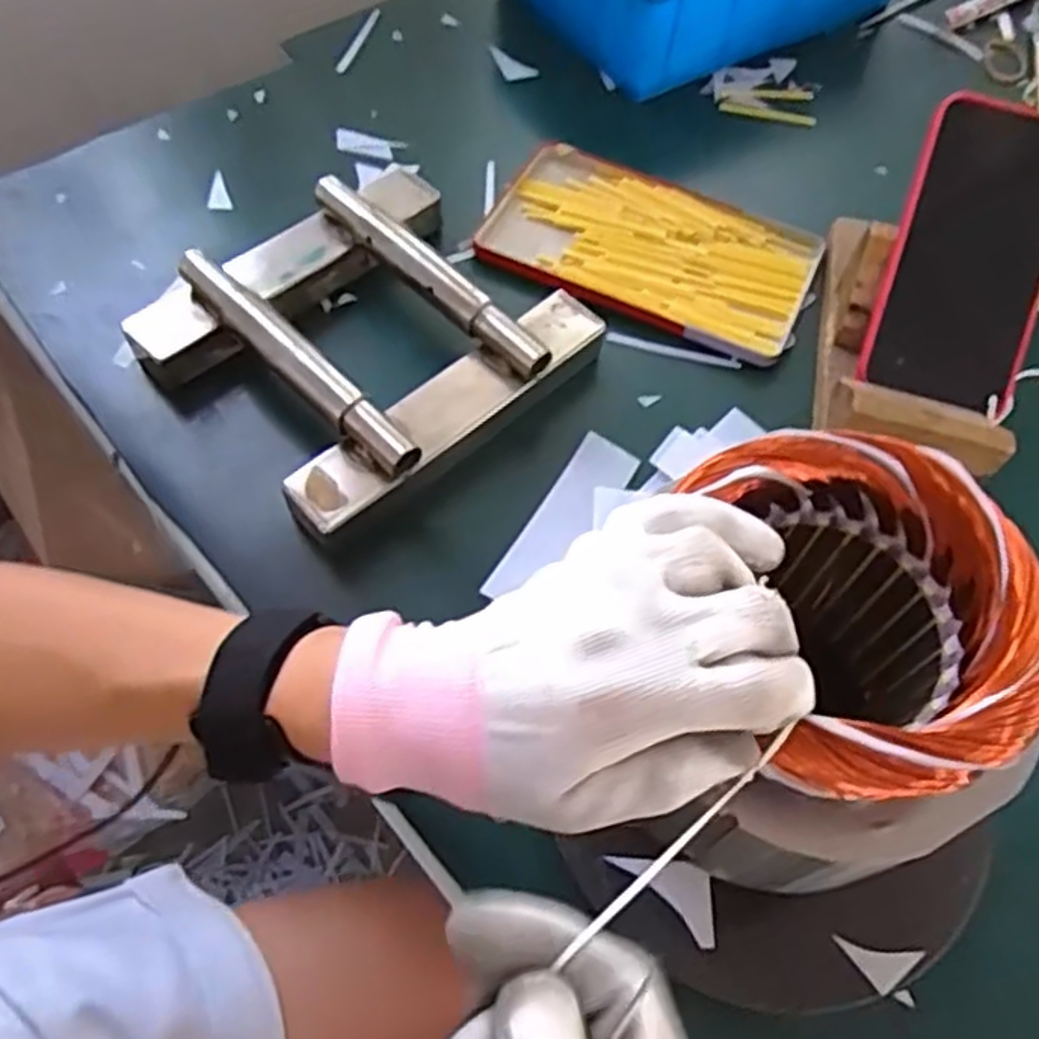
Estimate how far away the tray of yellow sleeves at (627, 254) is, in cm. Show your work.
Edges: (502, 194), (802, 308)
Real size ~ 20.3 cm
Size in pixels = sqrt((802 - 502)**2 + (308 - 194)**2) = 321 px
Focal length ~ 870 px
Depth = focal length * real size / size in pixels = 870 * 20.3 / 321 = 55.0 cm
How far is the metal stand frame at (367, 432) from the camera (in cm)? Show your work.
Edges: (187, 252), (422, 487)
Real size ~ 18.4 cm
Size in pixels = sqrt((422 - 187)**2 + (487 - 252)**2) = 332 px
Depth = focal length * real size / size in pixels = 870 * 18.4 / 332 = 48.2 cm
